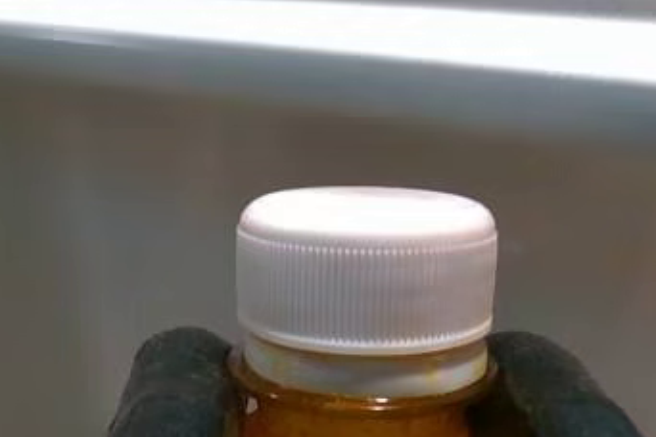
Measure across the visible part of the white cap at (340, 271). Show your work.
Actual size ≈ 2.6 cm
Edges: (236, 271), (495, 271)
Apparent size = 495 − 236 = 259 px
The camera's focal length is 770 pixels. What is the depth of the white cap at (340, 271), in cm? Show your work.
Depth = focal length × actual size / apparent size = 770 × 2.6 / 259 = 7.7 cm
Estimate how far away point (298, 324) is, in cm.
7.6
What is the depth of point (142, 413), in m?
0.07
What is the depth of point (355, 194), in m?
0.08
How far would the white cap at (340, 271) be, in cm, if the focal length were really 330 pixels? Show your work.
Depth = focal length × actual size / apparent size = 330 × 2.6 / 259 = 3.3 cm
